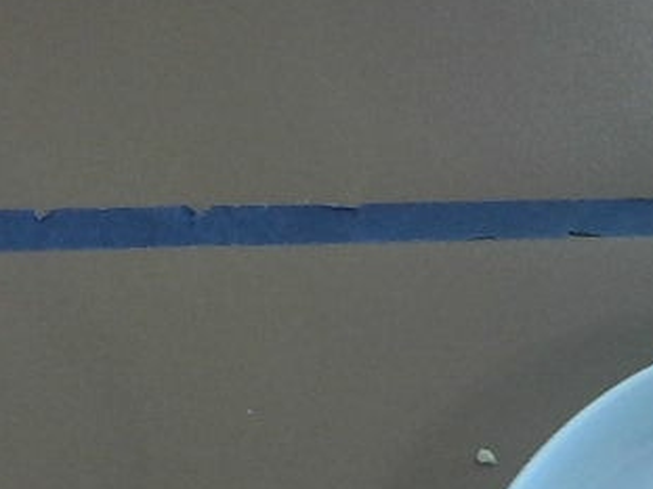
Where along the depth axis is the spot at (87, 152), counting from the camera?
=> 220 mm.
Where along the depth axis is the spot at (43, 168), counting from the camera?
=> 218 mm.
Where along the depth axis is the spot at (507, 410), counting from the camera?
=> 204 mm.
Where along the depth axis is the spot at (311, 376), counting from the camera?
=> 203 mm.
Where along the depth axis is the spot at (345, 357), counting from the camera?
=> 205 mm.
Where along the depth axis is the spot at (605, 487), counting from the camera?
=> 186 mm.
